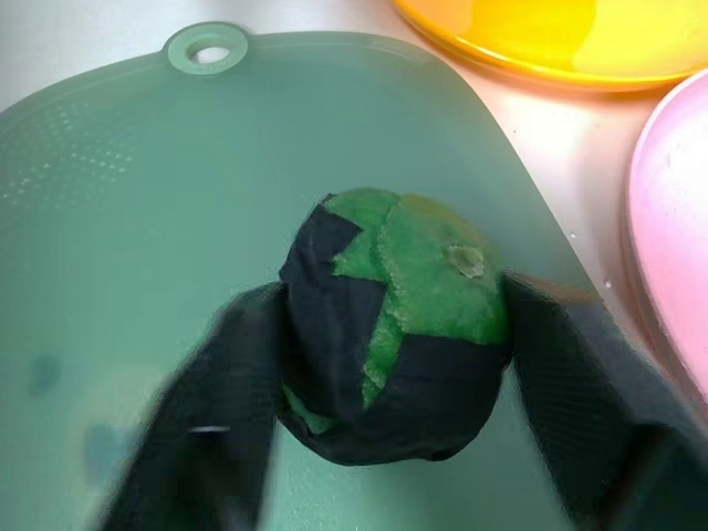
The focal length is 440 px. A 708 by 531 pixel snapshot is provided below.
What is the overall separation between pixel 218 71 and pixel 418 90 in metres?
0.090

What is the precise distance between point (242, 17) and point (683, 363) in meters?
0.236

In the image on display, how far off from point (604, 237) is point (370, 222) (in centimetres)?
11.6

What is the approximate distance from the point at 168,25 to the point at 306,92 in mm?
87

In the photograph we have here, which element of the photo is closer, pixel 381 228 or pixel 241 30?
pixel 381 228

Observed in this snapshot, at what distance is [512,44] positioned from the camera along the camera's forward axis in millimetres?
203

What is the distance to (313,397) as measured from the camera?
0.273ft

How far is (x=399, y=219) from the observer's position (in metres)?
0.087

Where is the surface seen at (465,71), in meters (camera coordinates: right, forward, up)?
(0.054, 0.200, 0.089)

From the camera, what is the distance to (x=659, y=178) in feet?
0.547

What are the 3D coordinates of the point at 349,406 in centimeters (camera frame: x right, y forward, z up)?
(0.0, 7.6, -2.5)

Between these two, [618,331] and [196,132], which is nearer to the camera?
[618,331]

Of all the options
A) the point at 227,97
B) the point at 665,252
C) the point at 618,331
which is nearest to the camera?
the point at 618,331

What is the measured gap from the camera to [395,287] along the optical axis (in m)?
0.078

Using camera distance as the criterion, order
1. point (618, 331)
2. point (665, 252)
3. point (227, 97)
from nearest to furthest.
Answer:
point (618, 331) → point (665, 252) → point (227, 97)

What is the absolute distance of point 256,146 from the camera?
17.7 centimetres

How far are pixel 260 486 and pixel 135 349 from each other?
0.090 metres

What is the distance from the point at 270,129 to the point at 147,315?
0.288 ft

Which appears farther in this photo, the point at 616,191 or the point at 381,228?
the point at 616,191

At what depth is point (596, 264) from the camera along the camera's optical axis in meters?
0.156

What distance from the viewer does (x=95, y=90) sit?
0.192 metres

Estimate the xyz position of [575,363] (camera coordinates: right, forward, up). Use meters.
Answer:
(0.036, 0.068, -0.015)

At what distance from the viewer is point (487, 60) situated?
0.190 m
